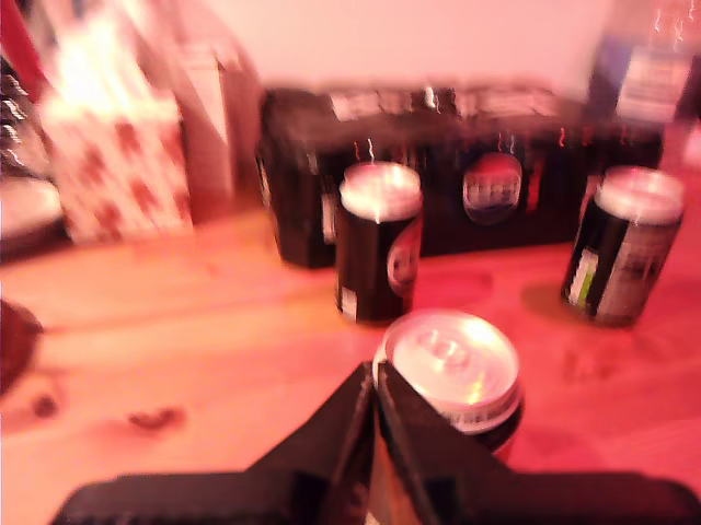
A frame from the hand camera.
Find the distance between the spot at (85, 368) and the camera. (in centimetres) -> 34.2 cm.
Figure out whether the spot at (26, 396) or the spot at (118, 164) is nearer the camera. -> Looks like the spot at (26, 396).
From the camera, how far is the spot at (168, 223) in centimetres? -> 50.8 cm or so.
